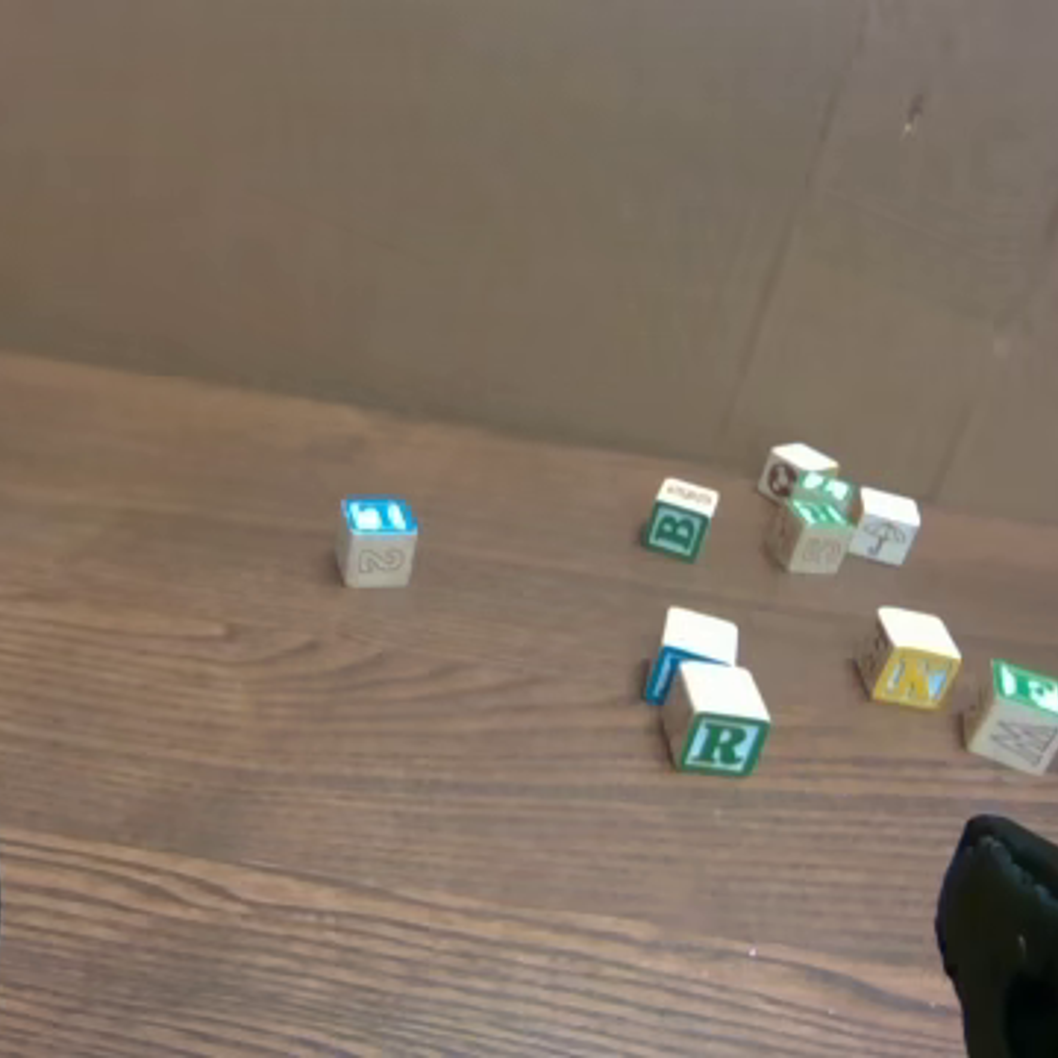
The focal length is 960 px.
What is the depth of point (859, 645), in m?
0.46
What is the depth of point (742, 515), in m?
0.57
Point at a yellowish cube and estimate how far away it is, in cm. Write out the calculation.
Pixel: (909, 662)
Endpoints: (900, 702), (918, 613)
Span in the image = √((918 - 900)² + (702 - 613)²) = 91 px
Actual span ≈ 4.1 cm
Distance = focal length × actual span / span in the image = 960 × 4.1 / 91 = 43.3 cm
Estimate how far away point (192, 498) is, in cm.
49.4
